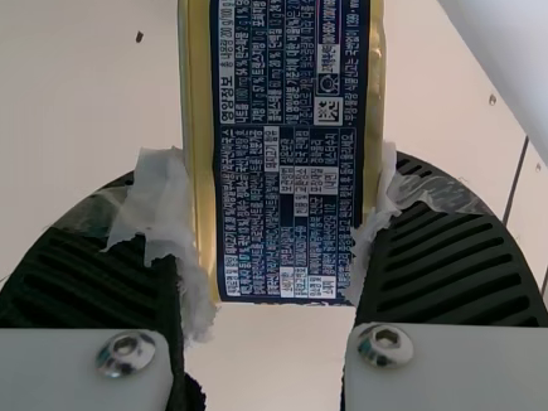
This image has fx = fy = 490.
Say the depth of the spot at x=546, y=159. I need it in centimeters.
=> 89 cm
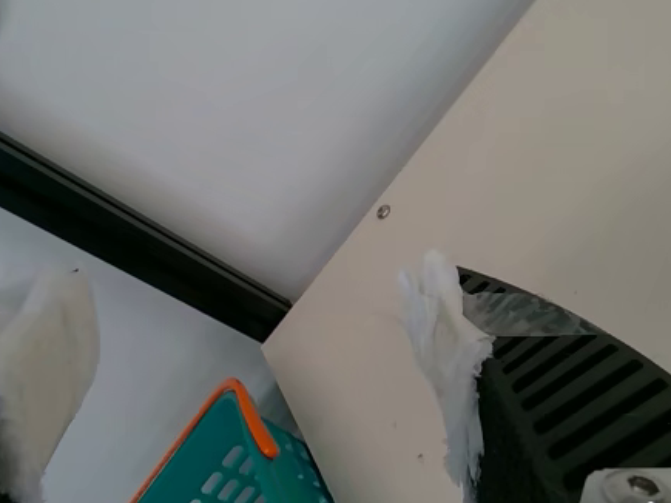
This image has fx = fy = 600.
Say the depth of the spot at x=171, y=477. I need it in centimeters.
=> 51 cm
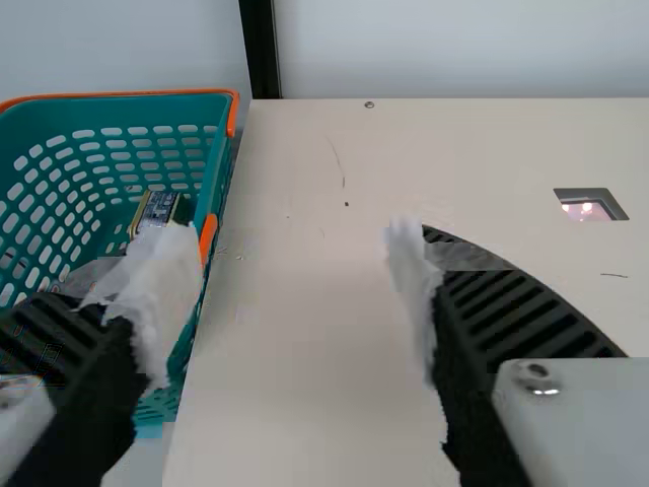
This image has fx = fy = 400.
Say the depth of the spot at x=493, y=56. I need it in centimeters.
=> 58 cm
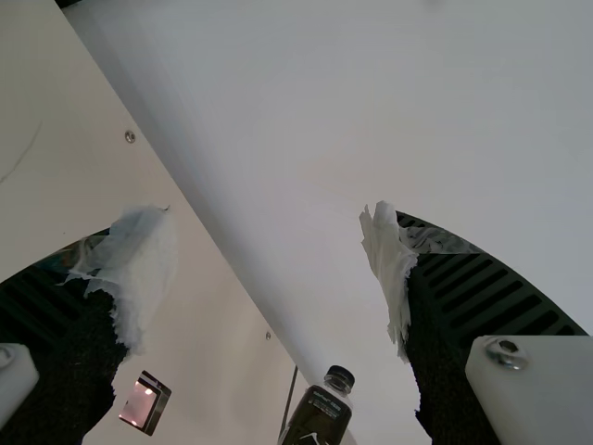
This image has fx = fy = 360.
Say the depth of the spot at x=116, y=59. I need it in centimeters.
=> 43 cm
